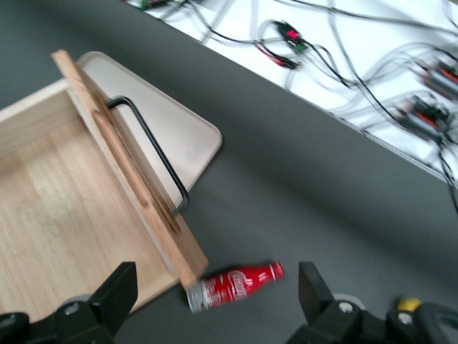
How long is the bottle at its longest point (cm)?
Roughly 19.1 centimetres
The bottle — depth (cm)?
Roughly 52.7 centimetres
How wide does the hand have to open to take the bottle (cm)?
Roughly 5.5 centimetres
